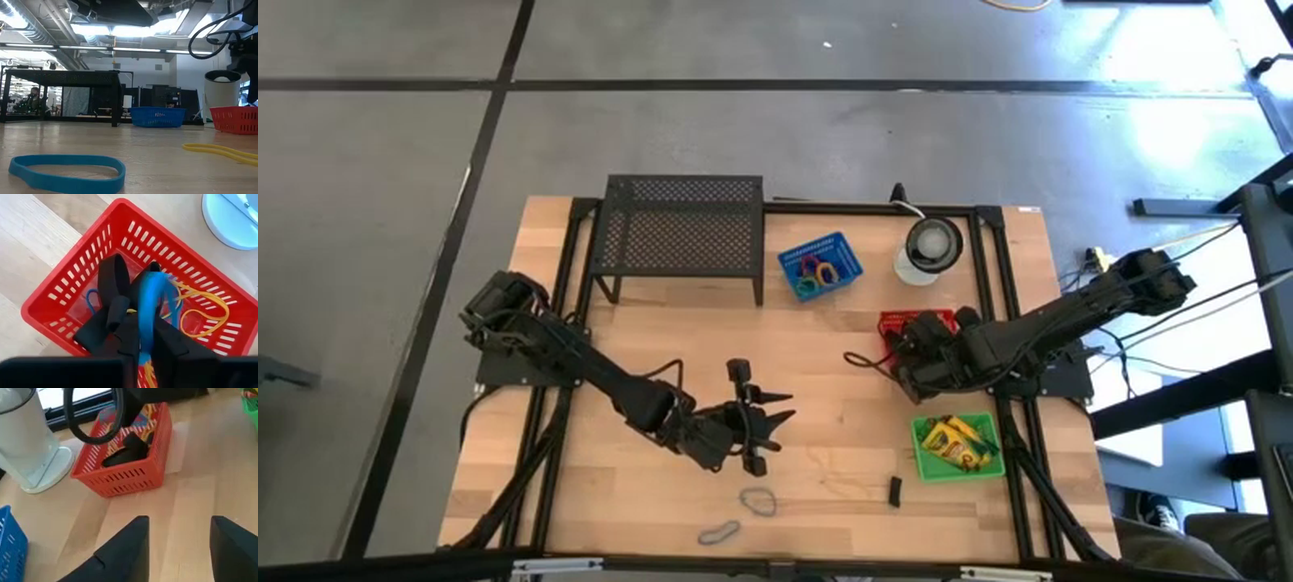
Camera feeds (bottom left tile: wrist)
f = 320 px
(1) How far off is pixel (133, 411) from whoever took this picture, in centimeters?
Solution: 37 centimeters
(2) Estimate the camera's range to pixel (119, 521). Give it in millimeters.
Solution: 386 millimeters
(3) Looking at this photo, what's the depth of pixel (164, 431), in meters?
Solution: 0.42 meters
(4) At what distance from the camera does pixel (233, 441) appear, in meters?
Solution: 0.39 meters
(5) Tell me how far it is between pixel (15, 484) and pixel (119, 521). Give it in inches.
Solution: 11 inches
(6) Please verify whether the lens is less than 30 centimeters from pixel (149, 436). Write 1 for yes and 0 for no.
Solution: 0
